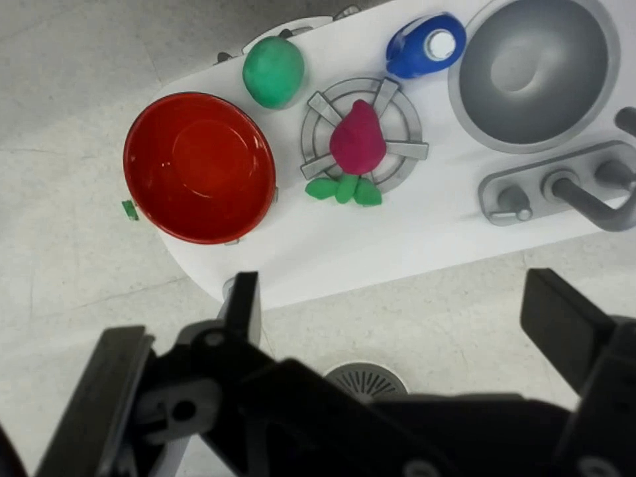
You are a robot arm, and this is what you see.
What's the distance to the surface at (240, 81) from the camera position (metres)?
Approx. 0.530 m
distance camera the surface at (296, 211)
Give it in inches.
Approx. 22.5 in
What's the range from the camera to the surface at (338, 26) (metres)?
Approx. 0.502 m
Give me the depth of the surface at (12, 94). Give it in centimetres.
Approx. 103.7 cm
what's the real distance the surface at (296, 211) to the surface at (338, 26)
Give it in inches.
Approx. 8.1 in
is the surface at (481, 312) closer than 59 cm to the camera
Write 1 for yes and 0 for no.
0
